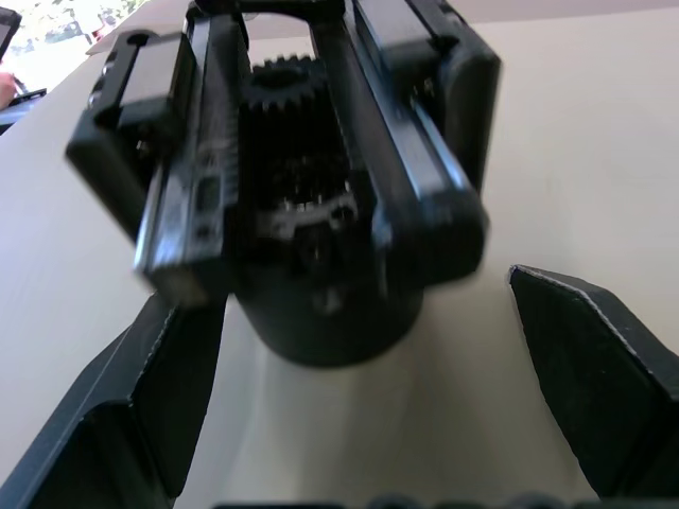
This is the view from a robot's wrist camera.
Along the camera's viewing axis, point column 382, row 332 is 10 cm out.
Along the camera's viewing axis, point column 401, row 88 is 6 cm out.
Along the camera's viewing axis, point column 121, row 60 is 7 cm out.
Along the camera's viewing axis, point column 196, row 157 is 6 cm out.
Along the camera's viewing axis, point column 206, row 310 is 8 cm out.
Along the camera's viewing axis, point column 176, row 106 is 6 cm out.
